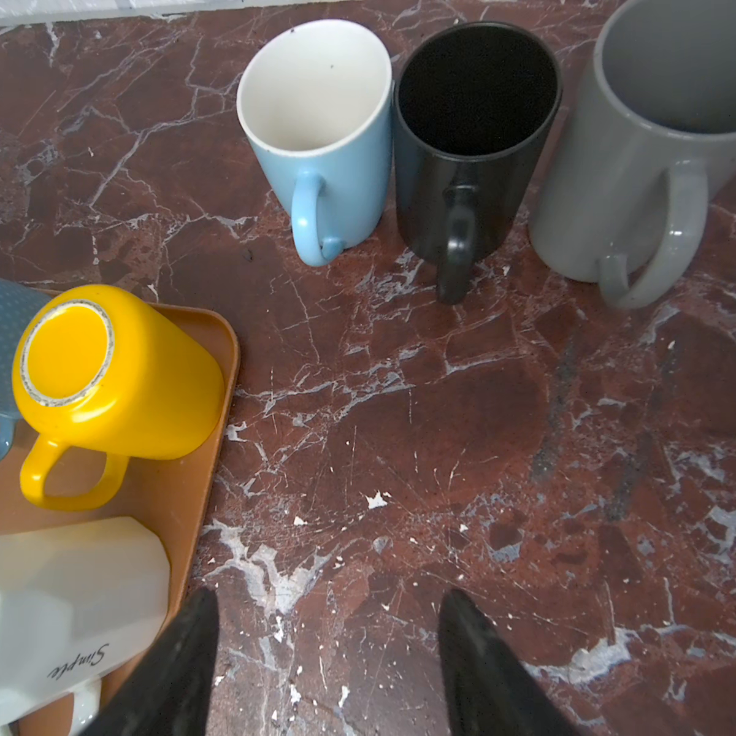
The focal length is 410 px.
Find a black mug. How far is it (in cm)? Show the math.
Position in the image: (479, 90)
Edge pixels: (394, 130), (528, 184)
Span in the image = sqrt((528 - 394)**2 + (184 - 130)**2) = 144 px
Actual span ~ 7.6 cm
Distance from the camera = focal length * actual span / span in the image = 410 * 7.6 / 144 = 21.6 cm
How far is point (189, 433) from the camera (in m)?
0.259
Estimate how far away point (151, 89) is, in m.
0.391
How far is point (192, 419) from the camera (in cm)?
25.5
